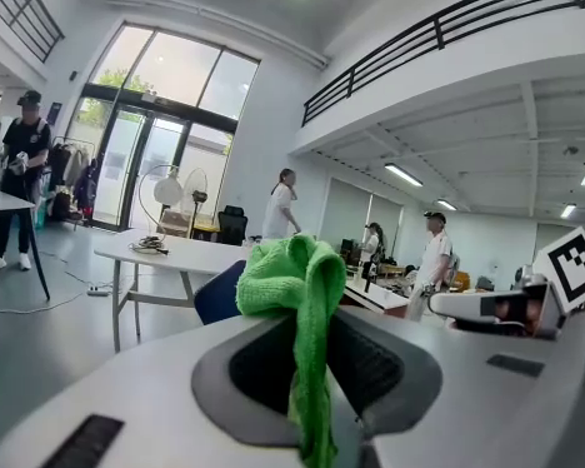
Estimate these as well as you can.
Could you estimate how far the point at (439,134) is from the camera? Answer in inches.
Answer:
approximately 78.5 in
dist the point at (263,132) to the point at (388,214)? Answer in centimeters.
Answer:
approximately 435.7 cm
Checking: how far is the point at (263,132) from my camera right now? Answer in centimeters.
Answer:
approximately 358.4 cm
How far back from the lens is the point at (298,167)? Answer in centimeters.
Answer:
approximately 401.2 cm
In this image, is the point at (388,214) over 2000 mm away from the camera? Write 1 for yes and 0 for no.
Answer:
1
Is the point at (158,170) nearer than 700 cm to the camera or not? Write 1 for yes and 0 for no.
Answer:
1
